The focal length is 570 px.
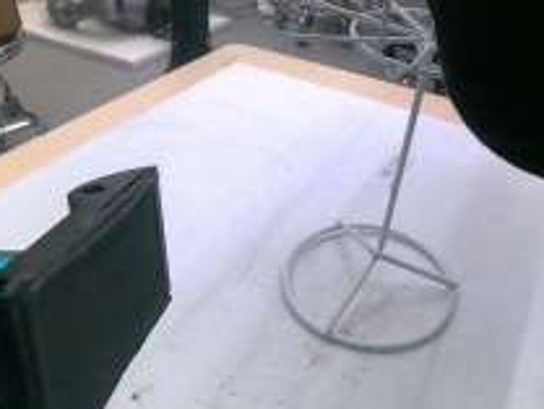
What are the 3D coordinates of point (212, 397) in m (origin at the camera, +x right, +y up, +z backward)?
(-0.035, -0.117, -0.362)

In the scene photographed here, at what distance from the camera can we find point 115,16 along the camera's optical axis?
95.82 inches

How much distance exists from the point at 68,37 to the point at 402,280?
91.87 inches

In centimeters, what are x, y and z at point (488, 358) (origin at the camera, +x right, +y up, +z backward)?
(15.2, -10.8, -38.7)

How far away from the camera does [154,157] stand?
59.0 cm

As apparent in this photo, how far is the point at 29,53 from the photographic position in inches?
92.91

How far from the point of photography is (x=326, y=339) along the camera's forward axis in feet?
1.31

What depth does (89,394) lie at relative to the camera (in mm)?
80

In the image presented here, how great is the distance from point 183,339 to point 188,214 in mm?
142

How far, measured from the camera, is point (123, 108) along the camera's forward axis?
0.68 m

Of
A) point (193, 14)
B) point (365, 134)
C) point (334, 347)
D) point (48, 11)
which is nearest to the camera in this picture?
point (334, 347)

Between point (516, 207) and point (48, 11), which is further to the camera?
point (48, 11)

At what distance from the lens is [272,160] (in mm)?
596

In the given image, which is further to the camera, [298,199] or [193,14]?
[193,14]

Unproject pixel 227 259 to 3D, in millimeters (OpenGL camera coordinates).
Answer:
(-34, -43, -467)

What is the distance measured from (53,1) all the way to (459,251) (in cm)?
249.0

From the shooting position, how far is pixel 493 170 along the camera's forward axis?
1.976ft

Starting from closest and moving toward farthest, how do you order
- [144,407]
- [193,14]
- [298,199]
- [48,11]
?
[144,407] < [298,199] < [193,14] < [48,11]

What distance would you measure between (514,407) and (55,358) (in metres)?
0.35

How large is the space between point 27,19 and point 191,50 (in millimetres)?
1228

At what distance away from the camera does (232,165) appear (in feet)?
1.91

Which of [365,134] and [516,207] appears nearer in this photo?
[516,207]

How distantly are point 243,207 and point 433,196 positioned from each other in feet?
0.62
